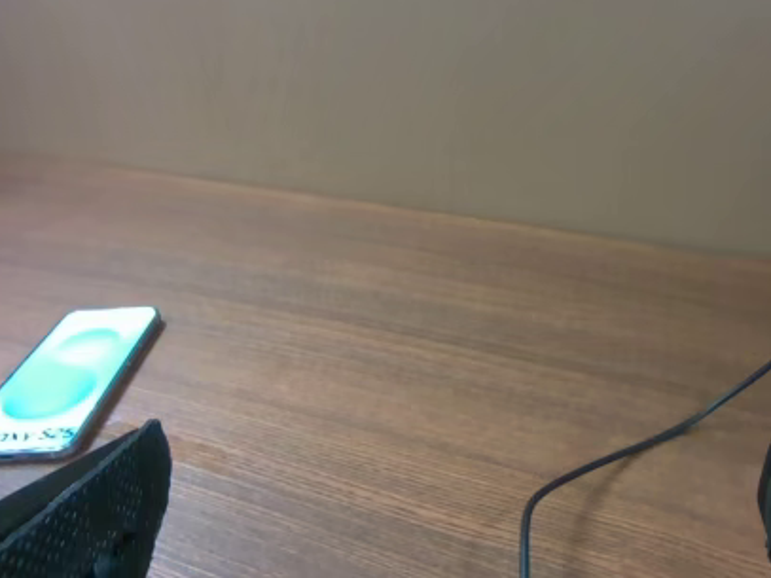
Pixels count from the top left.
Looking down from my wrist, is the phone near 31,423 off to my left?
yep
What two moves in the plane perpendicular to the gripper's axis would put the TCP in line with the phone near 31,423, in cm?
left: 25.1 centimeters / down: 17.2 centimeters
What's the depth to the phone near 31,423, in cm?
34.9 centimeters
